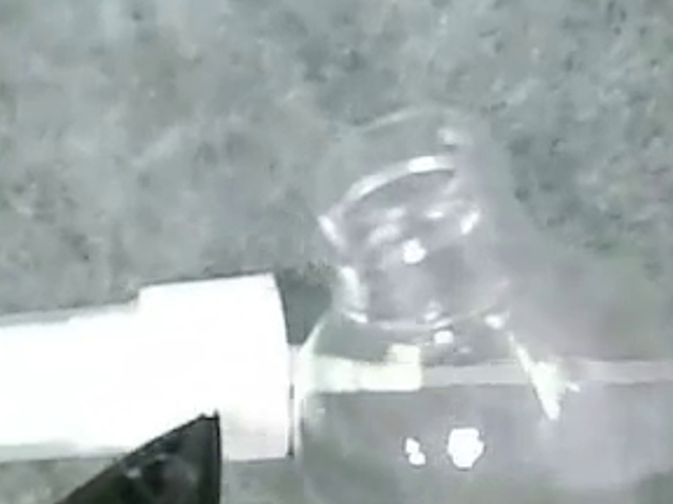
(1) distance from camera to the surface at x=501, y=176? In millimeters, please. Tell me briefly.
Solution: The surface at x=501, y=176 is at a depth of 143 millimeters.
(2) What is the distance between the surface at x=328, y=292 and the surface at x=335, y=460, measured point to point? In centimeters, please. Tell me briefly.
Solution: Going straight from the surface at x=328, y=292 to the surface at x=335, y=460 covers 2.3 centimeters.
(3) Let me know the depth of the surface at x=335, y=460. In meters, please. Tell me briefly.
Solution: The surface at x=335, y=460 is at a depth of 0.139 meters.
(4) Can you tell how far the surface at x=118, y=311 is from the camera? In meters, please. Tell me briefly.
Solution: The depth of the surface at x=118, y=311 is 0.138 meters.
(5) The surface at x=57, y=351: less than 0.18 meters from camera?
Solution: yes
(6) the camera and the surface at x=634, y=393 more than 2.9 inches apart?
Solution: yes
